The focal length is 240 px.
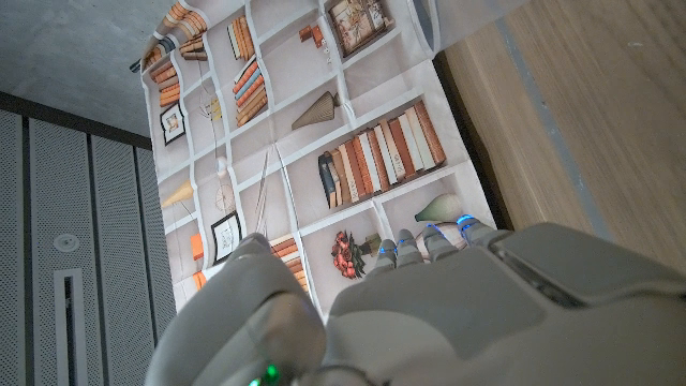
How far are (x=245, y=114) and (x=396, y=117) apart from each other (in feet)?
1.380

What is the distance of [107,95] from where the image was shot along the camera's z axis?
1.137m

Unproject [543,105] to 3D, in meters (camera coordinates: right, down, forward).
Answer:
(0.192, -0.088, 0.228)

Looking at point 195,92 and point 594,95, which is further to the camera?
point 195,92

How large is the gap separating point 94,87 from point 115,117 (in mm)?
207

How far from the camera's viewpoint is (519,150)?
1.002 ft

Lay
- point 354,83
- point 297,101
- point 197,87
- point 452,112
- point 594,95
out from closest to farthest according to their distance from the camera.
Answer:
point 594,95 < point 452,112 < point 354,83 < point 297,101 < point 197,87

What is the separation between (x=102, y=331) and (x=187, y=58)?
3.556 feet

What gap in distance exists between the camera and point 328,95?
568 millimetres

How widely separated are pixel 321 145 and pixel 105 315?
4.004 ft

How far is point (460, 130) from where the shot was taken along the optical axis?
0.474 meters

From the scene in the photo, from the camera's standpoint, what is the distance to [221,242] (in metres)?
0.635

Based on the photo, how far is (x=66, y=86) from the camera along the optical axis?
3.413 feet

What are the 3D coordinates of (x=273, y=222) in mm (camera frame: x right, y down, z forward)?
(-171, 39, 579)

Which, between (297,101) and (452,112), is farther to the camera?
(297,101)

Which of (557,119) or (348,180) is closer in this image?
(557,119)

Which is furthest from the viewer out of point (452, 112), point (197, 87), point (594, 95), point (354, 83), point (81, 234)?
point (81, 234)

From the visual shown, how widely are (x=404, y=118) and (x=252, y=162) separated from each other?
1.290ft

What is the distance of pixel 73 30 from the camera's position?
866mm

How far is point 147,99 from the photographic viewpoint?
2.646 ft

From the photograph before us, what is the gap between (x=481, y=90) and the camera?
35.8 centimetres

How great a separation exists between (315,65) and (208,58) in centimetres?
35.8

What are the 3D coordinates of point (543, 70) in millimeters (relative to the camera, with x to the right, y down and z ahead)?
(178, -110, 212)
